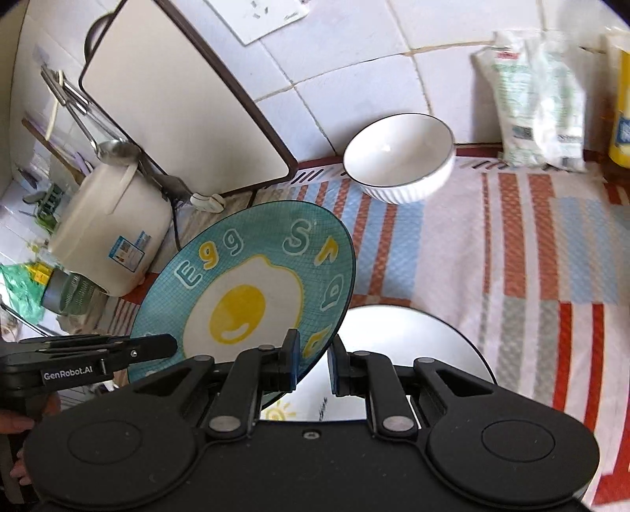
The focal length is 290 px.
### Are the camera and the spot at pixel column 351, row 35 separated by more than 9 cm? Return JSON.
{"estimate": true}

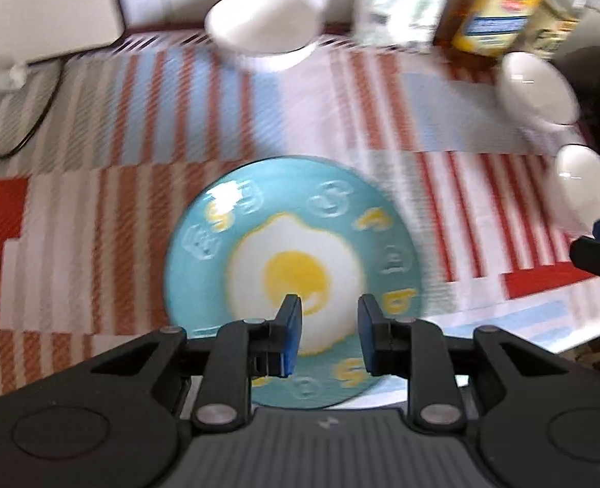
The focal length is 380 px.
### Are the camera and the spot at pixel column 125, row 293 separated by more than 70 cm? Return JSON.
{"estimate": false}

